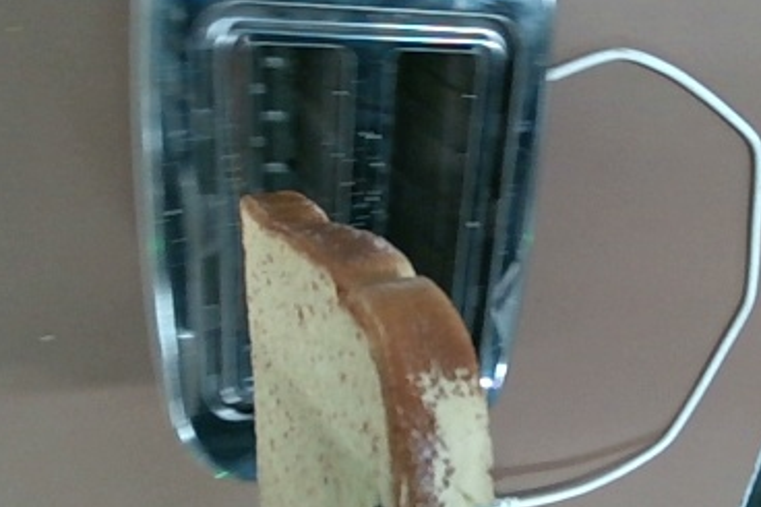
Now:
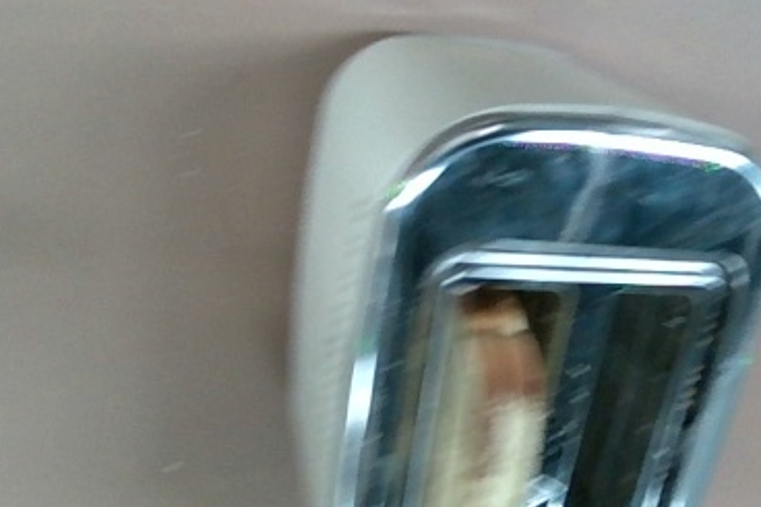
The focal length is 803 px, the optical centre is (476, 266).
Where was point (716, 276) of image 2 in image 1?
[494, 41]
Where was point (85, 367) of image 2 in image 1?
out of view
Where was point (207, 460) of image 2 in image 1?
[82, 327]
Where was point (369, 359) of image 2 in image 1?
[155, 127]
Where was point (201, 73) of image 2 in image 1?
out of view
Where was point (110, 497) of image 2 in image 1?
out of view
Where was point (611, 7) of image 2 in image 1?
out of view
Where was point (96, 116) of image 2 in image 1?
out of view
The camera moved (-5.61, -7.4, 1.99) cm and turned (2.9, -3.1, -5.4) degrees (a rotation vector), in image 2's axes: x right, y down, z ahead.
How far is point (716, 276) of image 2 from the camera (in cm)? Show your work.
Same point in image 1: (494, 41)
Lens distortion: small
With the camera's turn undone = (494, 41) rotated by (-2.9, 3.1, 5.4) degrees = (556, 88)
Parallax in y = 88 - 276 = -188 px
Pixels from centre = 88 - 266 = -178 px
Depth = (focal length * move down - pixels from centre * move ahead) / parallax = (803 * (-7.4) - (-178) * 1.99) / (-188) = (-5942.2 - (-354.22)) / (-188) = -5587.98 / (-188) = 29.7 cm
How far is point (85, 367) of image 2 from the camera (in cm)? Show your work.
Same point in image 1: out of view, so can't triangulate
Depth by eye ~ 42.3 cm
